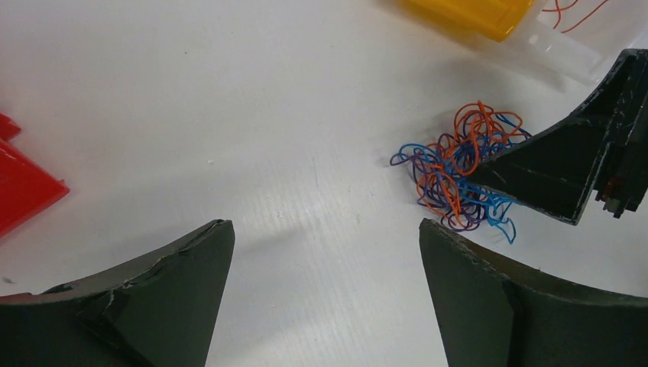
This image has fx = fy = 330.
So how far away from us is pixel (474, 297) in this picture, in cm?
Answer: The camera is 9.4 cm from pixel (474, 297).
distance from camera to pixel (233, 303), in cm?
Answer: About 23.2 cm from the camera.
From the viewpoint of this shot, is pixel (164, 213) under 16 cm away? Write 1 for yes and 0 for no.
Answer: 0
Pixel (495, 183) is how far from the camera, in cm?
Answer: Roughly 24.3 cm from the viewpoint.
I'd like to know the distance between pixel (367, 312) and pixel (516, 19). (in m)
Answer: They're about 0.288 m apart.
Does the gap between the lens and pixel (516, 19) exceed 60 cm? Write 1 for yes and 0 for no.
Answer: 0
